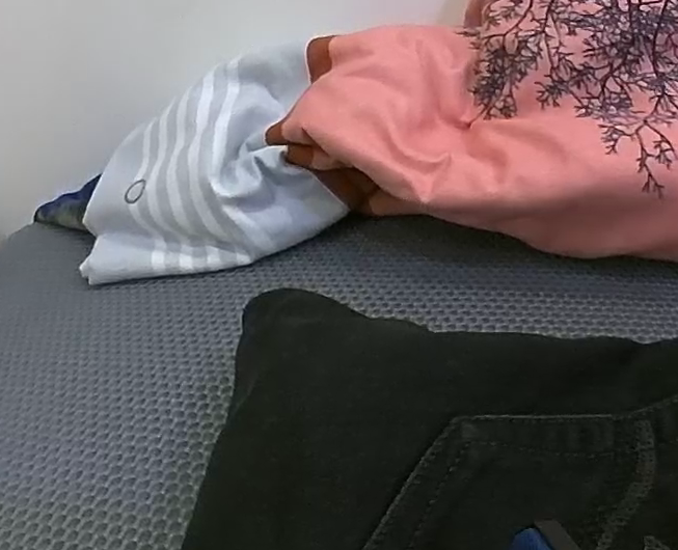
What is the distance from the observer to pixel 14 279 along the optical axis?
1.143 feet

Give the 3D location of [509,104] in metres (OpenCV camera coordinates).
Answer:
(0.087, -0.086, 0.306)

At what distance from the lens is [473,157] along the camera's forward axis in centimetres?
29.4

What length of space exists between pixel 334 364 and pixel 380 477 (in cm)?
3.9

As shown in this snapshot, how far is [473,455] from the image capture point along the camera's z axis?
155 millimetres

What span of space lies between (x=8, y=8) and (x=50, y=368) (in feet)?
1.074

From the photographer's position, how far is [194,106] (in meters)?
0.350

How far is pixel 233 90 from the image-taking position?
0.349 metres

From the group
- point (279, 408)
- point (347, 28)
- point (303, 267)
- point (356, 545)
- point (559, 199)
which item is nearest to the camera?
point (356, 545)

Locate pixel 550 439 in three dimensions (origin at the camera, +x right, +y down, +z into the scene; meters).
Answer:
(0.058, 0.042, 0.161)

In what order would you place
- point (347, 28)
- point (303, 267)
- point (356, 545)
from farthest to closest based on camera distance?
point (347, 28), point (303, 267), point (356, 545)

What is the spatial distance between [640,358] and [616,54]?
168 millimetres

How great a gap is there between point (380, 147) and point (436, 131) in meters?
0.031

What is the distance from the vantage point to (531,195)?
0.275 meters

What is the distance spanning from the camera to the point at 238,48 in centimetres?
43.4

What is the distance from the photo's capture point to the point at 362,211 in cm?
35.9

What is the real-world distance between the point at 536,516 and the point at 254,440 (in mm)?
74

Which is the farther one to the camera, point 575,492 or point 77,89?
point 77,89

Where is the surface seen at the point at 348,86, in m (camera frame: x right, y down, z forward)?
(0.007, -0.095, 0.313)

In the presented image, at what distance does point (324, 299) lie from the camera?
8.05 inches

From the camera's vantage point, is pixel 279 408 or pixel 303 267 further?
pixel 303 267

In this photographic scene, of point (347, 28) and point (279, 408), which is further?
point (347, 28)

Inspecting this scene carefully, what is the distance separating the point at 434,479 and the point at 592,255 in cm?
18.5
